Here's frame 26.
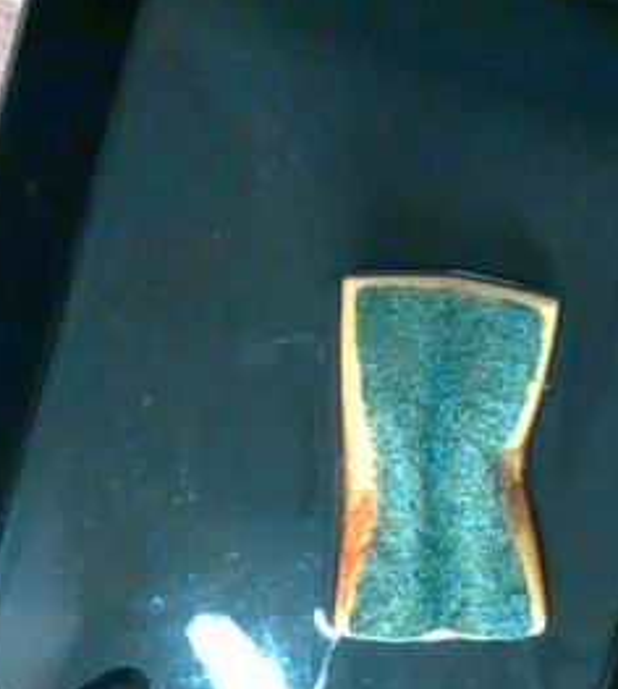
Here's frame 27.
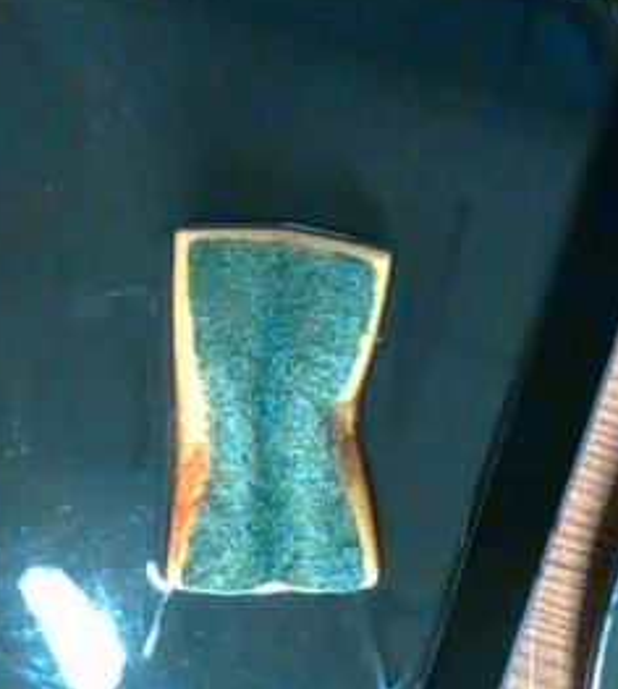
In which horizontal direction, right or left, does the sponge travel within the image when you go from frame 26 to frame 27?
left
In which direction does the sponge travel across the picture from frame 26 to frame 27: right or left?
left
